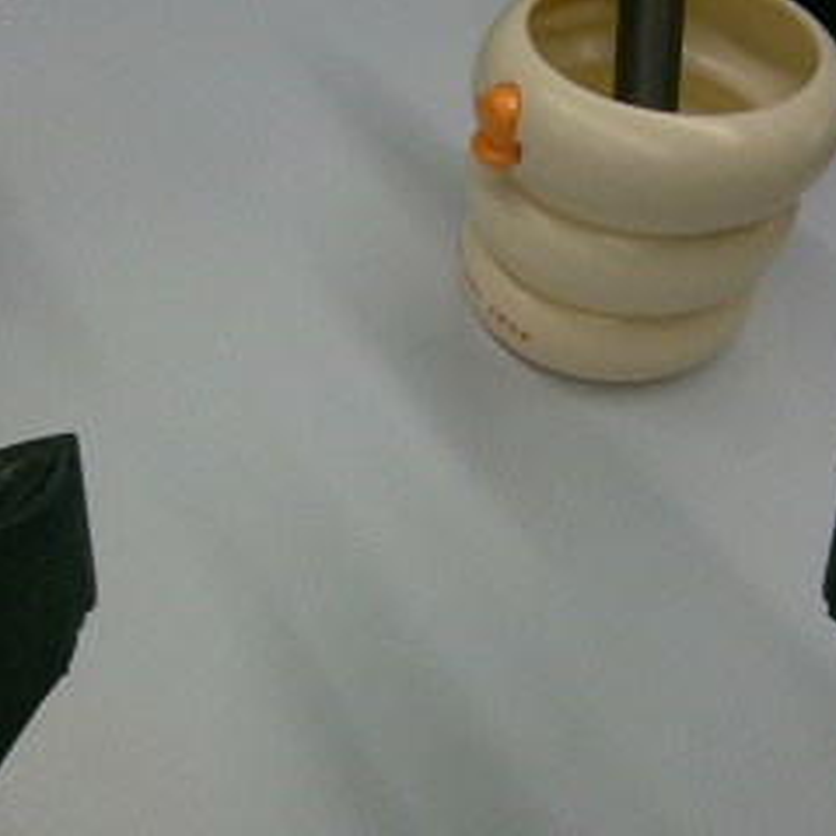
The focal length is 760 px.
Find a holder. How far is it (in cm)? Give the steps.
Location: (652, 190)
Edges: (472, 173), (800, 198)
Span in pixels = sqrt((800 - 472)^2 + (198 - 173)^2) = 329 px
Real span: about 8.9 cm
Depth = focal length * real span / span in pixels = 760 * 8.9 / 329 = 20.6 cm
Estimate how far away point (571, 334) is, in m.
0.235
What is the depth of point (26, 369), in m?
0.266
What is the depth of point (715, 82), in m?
0.244
